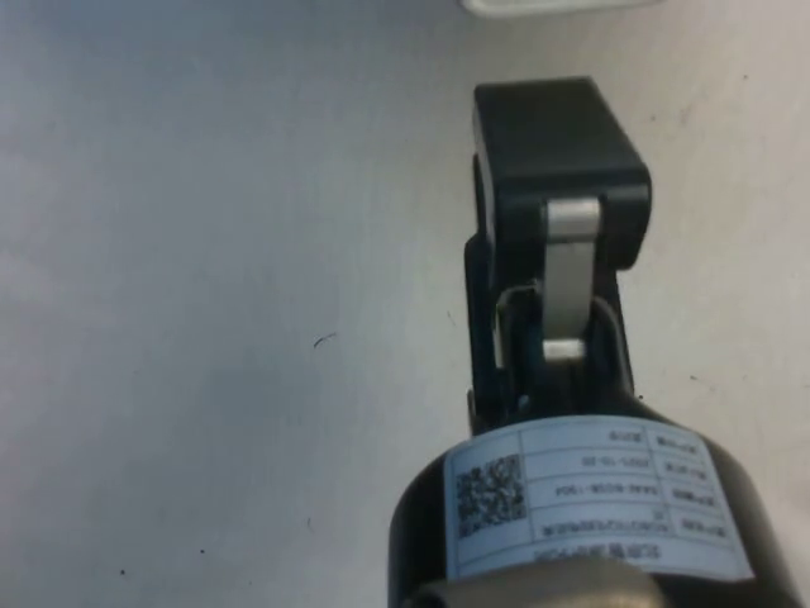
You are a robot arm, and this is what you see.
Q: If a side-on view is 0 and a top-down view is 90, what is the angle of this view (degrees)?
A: approximately 75 degrees
